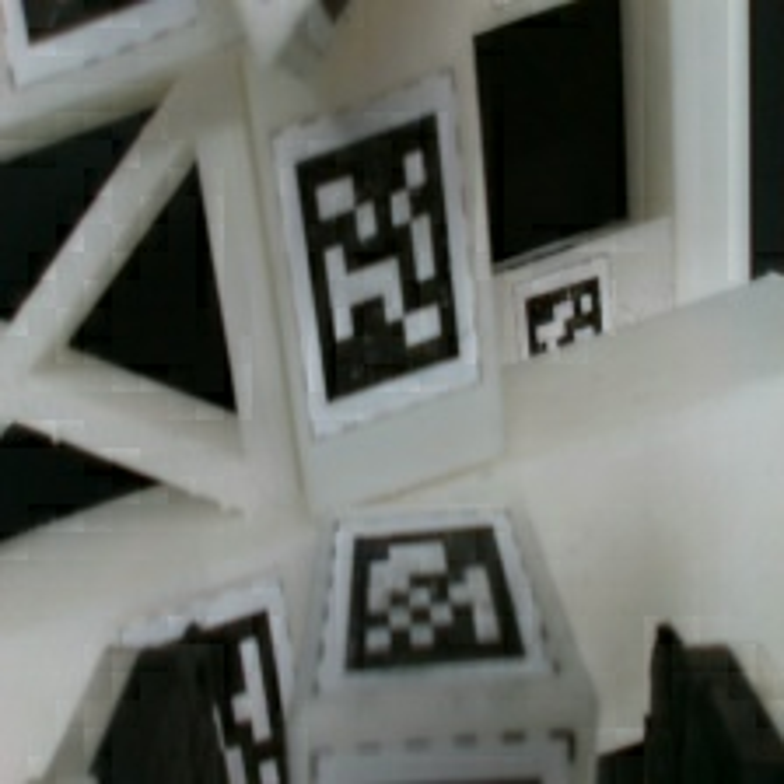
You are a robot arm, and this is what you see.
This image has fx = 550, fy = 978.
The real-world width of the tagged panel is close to 2.8 cm.
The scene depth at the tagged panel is 7.8 cm.
